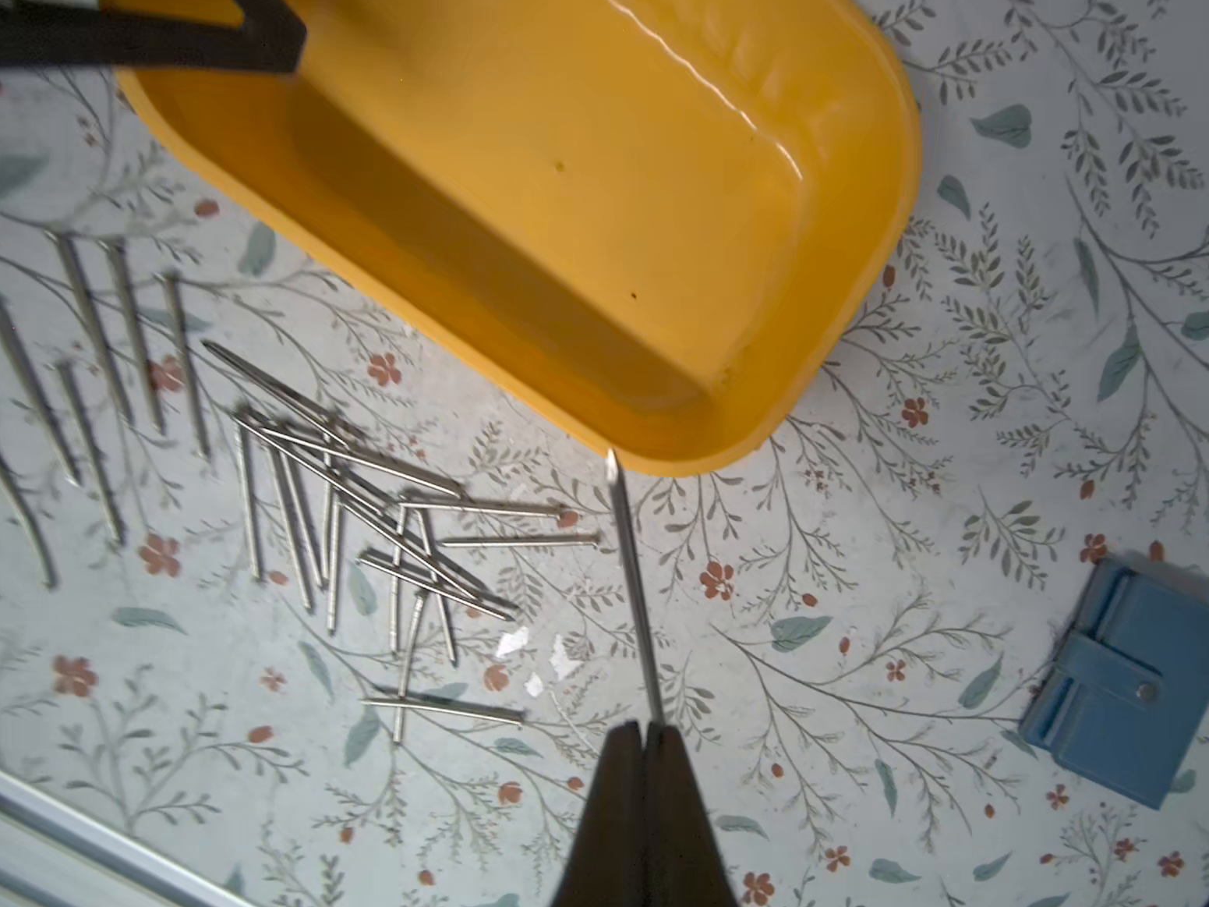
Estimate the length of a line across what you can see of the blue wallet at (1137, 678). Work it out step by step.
Physical size ≈ 8.2 cm
Opposite edges: (1058, 641), (1206, 711)
Size in the image = √((1206 − 1058)² + (711 − 641)²) = 164 px
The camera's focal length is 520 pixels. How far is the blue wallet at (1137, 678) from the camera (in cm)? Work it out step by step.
Depth = focal length × physical size ÷ size in the image = 520 × 8.2 ÷ 164 = 26.0 cm
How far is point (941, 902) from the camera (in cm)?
30.1
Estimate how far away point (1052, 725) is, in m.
0.28
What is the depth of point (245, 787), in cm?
24.6
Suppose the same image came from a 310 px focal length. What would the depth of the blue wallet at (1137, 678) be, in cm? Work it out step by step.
Depth = focal length × physical size ÷ size in the image = 310 × 8.2 ÷ 164 = 15.5 cm
